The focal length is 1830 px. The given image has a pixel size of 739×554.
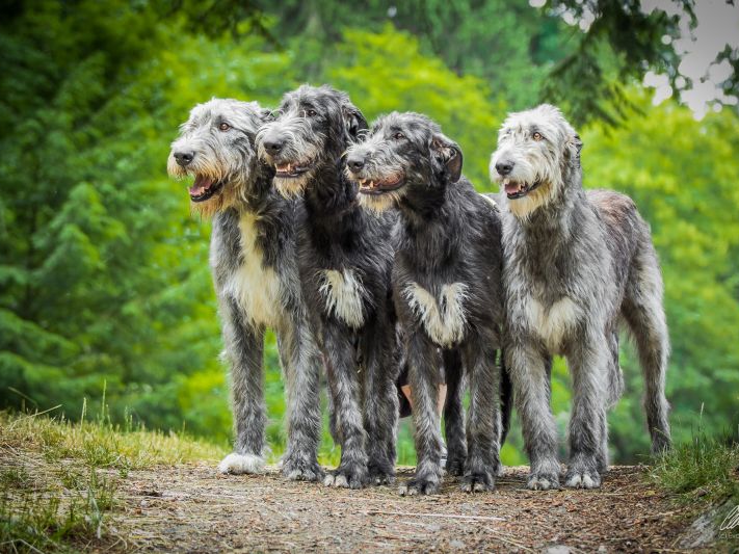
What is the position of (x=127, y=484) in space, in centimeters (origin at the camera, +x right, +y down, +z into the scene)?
(-142, 122, 1076)

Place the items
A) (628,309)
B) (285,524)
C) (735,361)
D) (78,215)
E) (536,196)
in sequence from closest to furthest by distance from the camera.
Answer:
(285,524) → (536,196) → (628,309) → (78,215) → (735,361)

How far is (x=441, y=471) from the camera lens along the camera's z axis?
1215 centimetres

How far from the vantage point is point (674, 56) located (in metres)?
17.0

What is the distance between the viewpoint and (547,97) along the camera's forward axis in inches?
776

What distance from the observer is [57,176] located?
30.2m

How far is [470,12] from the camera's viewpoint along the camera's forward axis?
1760 inches

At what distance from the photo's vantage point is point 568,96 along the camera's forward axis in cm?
1986

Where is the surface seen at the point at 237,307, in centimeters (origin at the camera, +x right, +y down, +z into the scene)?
(-97, 22, 1344)

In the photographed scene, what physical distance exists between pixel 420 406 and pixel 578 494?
1.31m

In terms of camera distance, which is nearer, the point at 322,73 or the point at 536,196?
the point at 536,196

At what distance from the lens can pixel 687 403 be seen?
42386 millimetres

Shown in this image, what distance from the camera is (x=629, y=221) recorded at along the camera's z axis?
48.6 feet

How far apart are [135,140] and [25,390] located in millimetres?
6289

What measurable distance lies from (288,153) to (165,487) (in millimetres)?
2563

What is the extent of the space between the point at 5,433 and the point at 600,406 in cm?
413

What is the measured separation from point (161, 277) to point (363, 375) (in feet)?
59.5

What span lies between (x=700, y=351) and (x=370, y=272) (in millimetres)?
27994

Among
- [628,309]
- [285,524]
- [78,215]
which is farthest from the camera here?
[78,215]

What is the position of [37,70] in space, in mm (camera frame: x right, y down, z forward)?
(-5877, -3666, 32449)

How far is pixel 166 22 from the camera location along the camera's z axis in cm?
2895

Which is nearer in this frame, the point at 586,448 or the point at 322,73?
the point at 586,448

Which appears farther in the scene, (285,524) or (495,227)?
(495,227)
